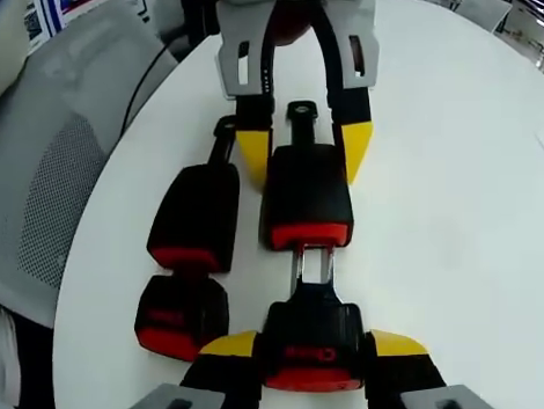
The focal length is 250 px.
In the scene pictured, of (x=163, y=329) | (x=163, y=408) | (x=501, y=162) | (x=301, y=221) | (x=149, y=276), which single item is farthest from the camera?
(x=501, y=162)

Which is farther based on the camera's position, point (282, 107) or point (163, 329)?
point (282, 107)

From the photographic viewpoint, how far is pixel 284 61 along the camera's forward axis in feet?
1.034

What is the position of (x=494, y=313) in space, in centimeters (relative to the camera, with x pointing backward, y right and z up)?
(-10.5, 15.4, -7.2)

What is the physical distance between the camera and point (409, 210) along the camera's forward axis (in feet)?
0.531

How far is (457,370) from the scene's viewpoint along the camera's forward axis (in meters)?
0.091

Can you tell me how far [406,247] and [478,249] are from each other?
66 millimetres

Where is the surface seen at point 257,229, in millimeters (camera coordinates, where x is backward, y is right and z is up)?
(-165, -10, -17)

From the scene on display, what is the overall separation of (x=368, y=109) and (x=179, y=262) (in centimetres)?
14.7

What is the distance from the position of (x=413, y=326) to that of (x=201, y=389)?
0.122 metres

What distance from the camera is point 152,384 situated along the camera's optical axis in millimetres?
110

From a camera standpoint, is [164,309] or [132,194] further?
[132,194]

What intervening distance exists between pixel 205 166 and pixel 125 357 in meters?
0.145

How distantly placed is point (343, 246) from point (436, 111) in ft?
0.725

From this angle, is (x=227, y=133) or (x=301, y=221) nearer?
(x=301, y=221)

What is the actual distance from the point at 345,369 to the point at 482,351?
0.105 meters

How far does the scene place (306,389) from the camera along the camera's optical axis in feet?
0.298

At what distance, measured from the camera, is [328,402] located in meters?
0.098

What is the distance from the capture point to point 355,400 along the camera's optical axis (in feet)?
0.314

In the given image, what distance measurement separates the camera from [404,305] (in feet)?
0.404

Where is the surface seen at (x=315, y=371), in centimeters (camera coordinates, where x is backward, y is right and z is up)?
(-9.0, 1.8, -7.4)

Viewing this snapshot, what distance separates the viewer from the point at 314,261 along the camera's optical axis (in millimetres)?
140

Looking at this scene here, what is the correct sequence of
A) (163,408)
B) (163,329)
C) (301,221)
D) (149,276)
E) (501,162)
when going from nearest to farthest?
(163,408), (163,329), (301,221), (149,276), (501,162)
